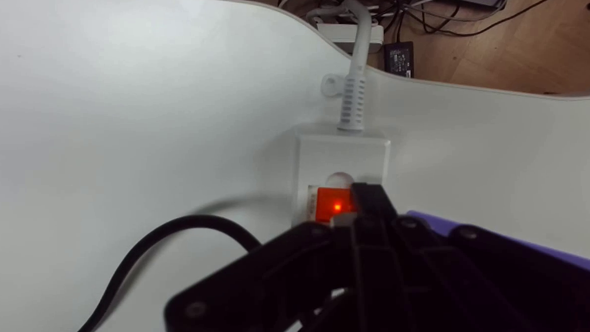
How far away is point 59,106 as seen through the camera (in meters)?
0.217

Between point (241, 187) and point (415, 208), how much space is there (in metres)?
0.114

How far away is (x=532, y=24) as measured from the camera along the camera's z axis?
0.909 m

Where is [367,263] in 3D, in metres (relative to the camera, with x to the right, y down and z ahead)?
(0.020, 0.026, 0.096)

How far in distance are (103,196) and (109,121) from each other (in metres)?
0.048

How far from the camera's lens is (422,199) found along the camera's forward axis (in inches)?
9.21

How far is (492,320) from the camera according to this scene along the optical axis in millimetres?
74

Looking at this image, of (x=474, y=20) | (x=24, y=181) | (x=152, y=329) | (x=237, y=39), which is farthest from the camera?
(x=474, y=20)

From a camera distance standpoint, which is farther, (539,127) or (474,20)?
(474,20)

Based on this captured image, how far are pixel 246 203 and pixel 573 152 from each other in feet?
0.692

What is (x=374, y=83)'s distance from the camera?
0.704 ft

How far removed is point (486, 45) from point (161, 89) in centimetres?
94.7

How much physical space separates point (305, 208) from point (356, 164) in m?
0.037

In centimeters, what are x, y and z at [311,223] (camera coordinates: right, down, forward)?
(0.6, 1.9, 12.2)

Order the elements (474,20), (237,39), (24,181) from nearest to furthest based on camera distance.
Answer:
(237,39) → (24,181) → (474,20)

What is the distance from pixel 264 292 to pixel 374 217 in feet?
0.182

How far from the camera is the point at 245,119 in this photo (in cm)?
22.0

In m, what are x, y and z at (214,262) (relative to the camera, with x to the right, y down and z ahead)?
(-0.054, 0.065, 0.244)

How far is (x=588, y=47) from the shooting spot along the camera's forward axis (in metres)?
0.925

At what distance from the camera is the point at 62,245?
240 mm

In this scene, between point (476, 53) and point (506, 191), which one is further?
point (476, 53)

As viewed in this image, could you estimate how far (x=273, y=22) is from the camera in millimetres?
205

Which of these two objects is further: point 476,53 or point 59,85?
point 476,53
